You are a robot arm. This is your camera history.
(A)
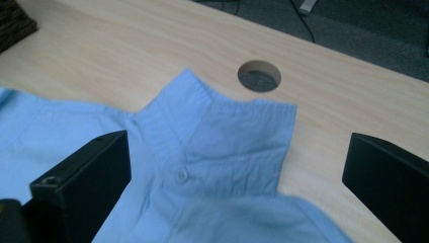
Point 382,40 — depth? 127.5 centimetres.
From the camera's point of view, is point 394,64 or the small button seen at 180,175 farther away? Point 394,64.
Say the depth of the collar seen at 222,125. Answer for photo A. 21.8 centimetres.
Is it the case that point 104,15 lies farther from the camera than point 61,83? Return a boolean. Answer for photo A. True
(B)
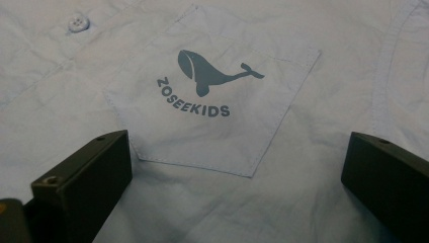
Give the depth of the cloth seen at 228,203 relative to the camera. 9.8 centimetres.
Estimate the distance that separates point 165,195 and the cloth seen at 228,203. 2.9 centimetres.
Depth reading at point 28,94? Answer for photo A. 23.9 centimetres.
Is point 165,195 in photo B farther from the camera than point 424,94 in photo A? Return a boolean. False
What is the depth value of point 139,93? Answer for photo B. 15.4 centimetres.
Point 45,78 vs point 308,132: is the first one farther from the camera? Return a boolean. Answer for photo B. True
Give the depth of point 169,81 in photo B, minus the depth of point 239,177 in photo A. -3.4 centimetres.
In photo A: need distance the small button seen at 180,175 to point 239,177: 5.1 centimetres.
